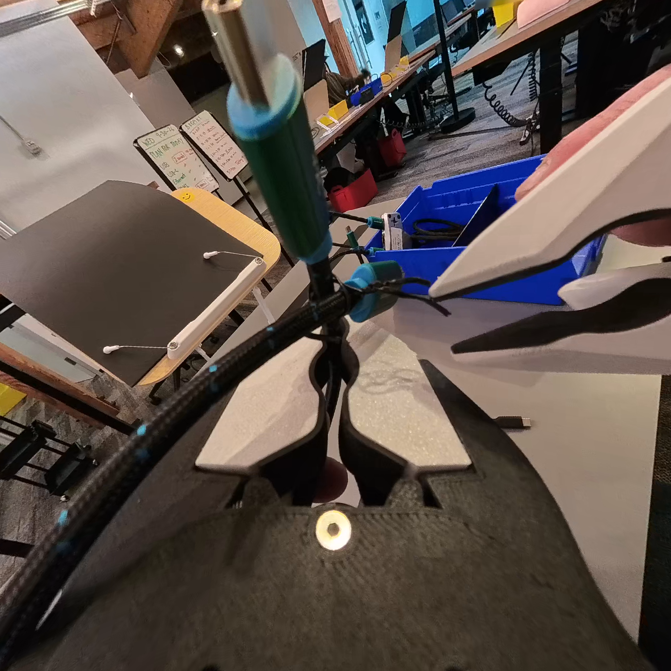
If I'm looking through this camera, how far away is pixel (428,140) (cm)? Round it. 337 centimetres.
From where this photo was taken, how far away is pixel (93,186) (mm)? 3474 millimetres.
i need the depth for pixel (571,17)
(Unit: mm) 1080 millimetres.
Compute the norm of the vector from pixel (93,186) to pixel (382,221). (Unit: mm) 4585 millimetres.
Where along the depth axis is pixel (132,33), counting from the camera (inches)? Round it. 190 inches.
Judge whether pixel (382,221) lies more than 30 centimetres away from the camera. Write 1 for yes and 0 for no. 1
